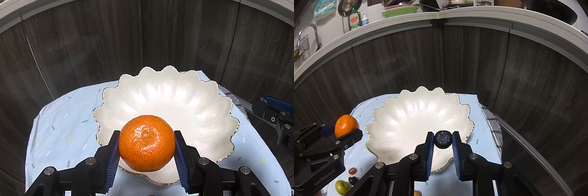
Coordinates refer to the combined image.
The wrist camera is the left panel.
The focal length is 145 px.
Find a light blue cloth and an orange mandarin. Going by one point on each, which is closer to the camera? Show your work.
Light blue cloth: pixel (59, 132), depth: about 30.1 cm
Orange mandarin: pixel (147, 143), depth: about 9.0 cm
Comparison: 9.0 < 30.1
Answer: orange mandarin
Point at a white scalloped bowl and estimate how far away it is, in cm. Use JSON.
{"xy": [172, 90], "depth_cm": 37.3}
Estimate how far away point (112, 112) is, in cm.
31.0
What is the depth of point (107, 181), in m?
0.064
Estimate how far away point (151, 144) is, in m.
0.090
